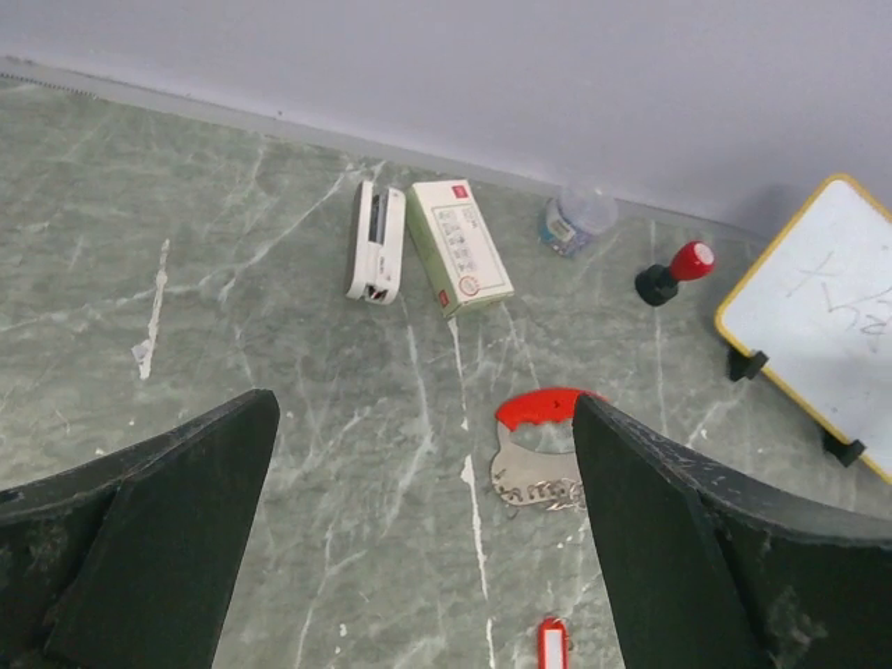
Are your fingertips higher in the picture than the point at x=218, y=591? yes
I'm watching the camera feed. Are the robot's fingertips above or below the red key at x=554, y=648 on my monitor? above
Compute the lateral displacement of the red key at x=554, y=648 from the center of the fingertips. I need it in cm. right by 7.5
